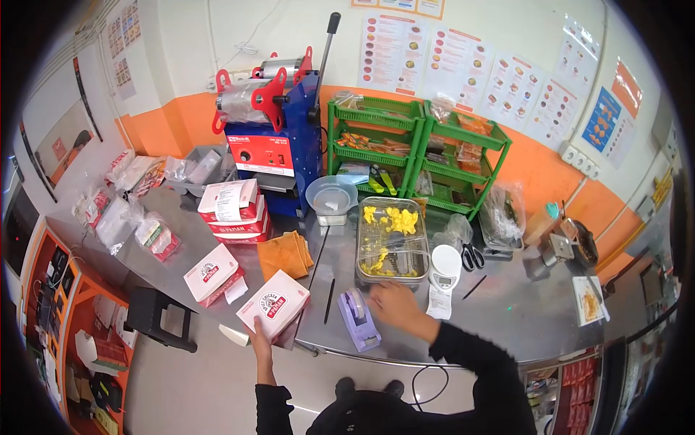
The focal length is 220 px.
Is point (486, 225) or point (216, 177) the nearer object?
point (486, 225)

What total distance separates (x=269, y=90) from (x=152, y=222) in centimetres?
65.3

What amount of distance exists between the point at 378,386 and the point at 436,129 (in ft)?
4.443

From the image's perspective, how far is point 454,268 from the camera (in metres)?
0.635

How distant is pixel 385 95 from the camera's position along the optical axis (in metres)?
0.698

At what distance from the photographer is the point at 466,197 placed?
858 mm

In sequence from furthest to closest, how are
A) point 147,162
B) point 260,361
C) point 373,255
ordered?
point 147,162
point 373,255
point 260,361

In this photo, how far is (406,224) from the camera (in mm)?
718

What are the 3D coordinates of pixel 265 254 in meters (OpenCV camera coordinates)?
(-0.254, 0.091, 0.657)

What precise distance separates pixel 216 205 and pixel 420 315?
57.5 centimetres

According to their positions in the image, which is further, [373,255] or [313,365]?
[313,365]

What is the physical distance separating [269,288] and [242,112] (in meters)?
0.436

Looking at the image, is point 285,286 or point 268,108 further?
point 285,286

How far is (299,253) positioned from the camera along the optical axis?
25.72 inches

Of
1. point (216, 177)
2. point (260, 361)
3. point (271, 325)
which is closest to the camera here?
point (260, 361)

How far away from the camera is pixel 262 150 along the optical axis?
54.4 cm

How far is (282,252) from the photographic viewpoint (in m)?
0.657

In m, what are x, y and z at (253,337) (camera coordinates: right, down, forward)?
(-0.227, 0.271, 0.459)

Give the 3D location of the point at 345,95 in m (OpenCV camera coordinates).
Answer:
(-0.006, -0.414, 0.627)

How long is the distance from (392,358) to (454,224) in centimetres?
50.5

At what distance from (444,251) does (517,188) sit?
1.415ft

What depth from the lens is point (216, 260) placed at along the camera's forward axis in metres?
0.582

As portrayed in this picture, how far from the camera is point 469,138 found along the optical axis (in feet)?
1.995
